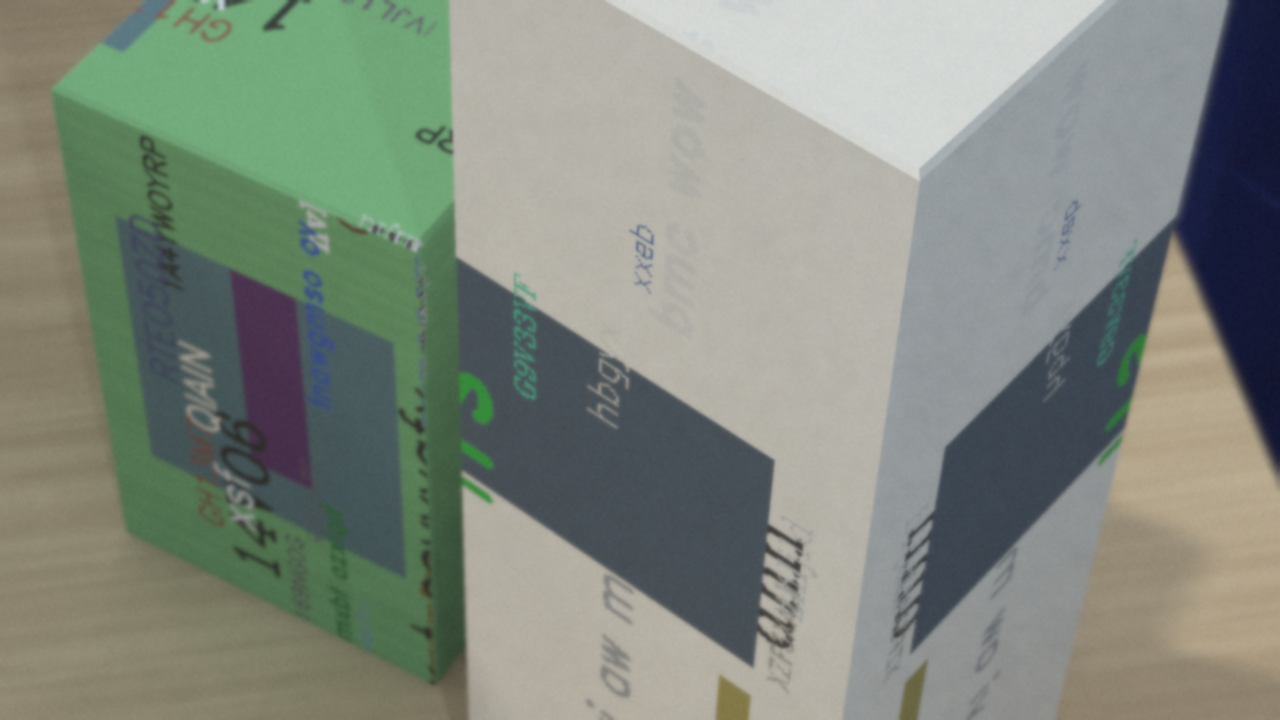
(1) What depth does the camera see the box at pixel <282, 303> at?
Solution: around 0.443 metres
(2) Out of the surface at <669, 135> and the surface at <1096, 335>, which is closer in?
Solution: the surface at <669, 135>
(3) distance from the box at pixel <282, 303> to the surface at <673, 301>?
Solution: around 0.104 metres
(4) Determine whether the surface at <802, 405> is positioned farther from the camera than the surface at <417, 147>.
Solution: no
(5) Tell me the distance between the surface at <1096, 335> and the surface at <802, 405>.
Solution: around 0.060 metres
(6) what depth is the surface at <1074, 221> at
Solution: around 0.361 metres
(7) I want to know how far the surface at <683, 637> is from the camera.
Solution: around 0.406 metres
